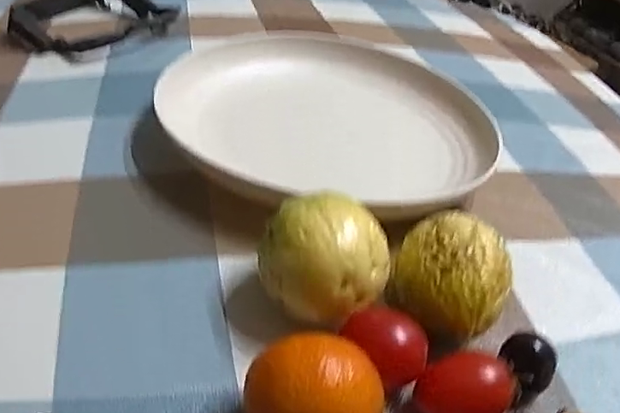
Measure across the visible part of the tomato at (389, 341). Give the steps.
True span: about 2.9 cm
Opposite edges: (363, 310), (418, 376)
Apparent span = sqrt((418 - 363)^2 + (376 - 310)^2) = 86 px
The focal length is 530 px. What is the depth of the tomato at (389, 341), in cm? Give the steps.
Depth = focal length * true span / apparent span = 530 * 2.9 / 86 = 17.9 cm
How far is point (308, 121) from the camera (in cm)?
30.4
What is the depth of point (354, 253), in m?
0.17
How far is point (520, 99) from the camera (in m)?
0.39
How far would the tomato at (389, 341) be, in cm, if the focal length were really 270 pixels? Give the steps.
Depth = focal length * true span / apparent span = 270 * 2.9 / 86 = 9.1 cm
